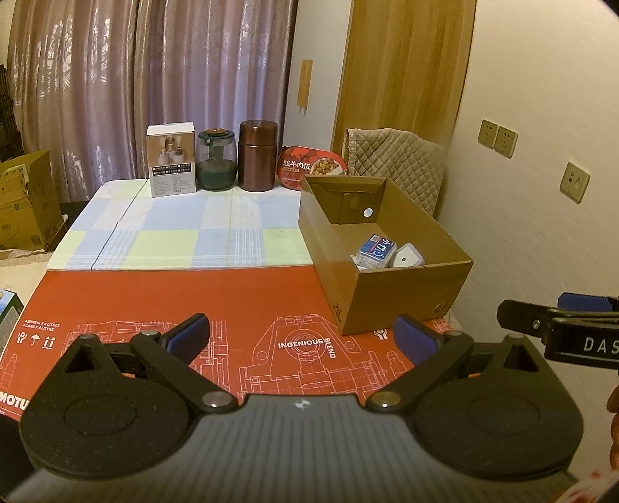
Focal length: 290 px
If the robot picked up the red food pack, it would carry it to the white carton located at <170, 144> by moving it to the left in the frame.
Carrying the white carton located at <170, 144> to the cardboard box located at <342, 210> means a horizontal move to the right in the frame.
The translation of the brown canister located at <256, 135> that puts it where the red food pack located at <297, 161> is, in camera coordinates, is 110mm right, 53mm down and 85mm forward.
